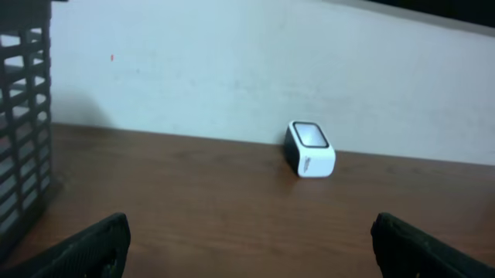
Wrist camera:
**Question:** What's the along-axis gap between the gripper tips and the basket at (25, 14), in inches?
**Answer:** 7.8

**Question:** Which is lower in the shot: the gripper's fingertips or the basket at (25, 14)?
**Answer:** the gripper's fingertips

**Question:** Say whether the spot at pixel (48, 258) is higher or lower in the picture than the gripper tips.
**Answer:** lower

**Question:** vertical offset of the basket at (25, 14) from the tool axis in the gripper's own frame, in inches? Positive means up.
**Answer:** 3.0

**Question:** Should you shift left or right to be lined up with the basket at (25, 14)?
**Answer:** left

